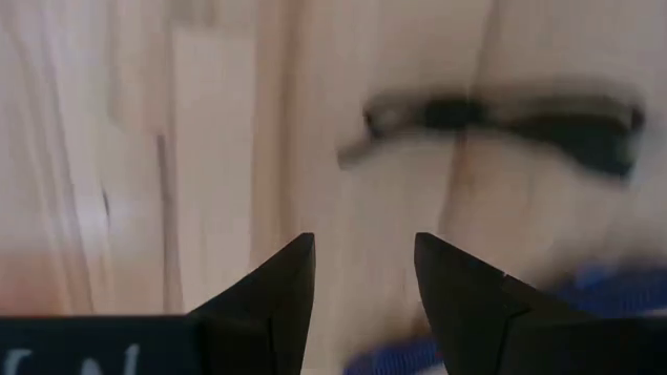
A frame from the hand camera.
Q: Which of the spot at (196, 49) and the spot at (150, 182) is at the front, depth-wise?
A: the spot at (196, 49)
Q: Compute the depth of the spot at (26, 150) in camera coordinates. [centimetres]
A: 20.0 centimetres
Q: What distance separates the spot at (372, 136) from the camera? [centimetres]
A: 14.9 centimetres
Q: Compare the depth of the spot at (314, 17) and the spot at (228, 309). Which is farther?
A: the spot at (314, 17)
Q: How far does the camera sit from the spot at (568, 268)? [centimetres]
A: 15.1 centimetres
